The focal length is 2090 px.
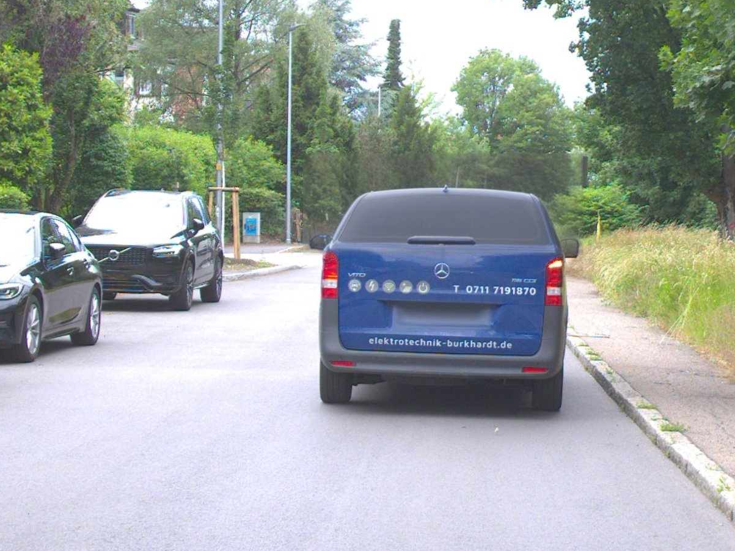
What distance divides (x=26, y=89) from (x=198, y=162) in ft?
77.2

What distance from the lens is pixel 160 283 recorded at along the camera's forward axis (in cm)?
2996

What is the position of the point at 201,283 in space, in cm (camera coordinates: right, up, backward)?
(-238, -11, -3022)

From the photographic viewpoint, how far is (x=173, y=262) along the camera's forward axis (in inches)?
1176

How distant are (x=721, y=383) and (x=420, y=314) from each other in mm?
4865

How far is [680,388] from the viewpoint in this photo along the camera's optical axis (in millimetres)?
17605

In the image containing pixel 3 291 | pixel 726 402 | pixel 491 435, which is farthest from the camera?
pixel 3 291

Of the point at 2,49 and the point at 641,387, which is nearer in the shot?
the point at 641,387

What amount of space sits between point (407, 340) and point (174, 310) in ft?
51.3

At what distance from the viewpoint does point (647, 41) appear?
55.3 metres

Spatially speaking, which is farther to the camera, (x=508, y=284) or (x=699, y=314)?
(x=699, y=314)

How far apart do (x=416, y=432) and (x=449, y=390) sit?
1.70 feet

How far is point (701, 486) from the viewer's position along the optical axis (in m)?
11.9

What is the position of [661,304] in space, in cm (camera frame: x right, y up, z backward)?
(424, -41, -3001)

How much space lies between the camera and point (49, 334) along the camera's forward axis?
20.0 m

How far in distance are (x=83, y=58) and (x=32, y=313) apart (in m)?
27.0

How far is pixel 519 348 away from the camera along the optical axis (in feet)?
48.5

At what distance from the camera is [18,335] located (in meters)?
19.3

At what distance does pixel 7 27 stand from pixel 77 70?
7.17ft

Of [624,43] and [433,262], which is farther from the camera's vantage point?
[624,43]

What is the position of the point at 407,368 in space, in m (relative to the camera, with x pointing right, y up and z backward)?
(0.28, -0.65, -14.75)

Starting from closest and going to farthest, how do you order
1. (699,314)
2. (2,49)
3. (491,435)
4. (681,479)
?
(681,479), (491,435), (699,314), (2,49)

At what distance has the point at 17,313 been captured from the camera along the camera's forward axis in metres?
19.3
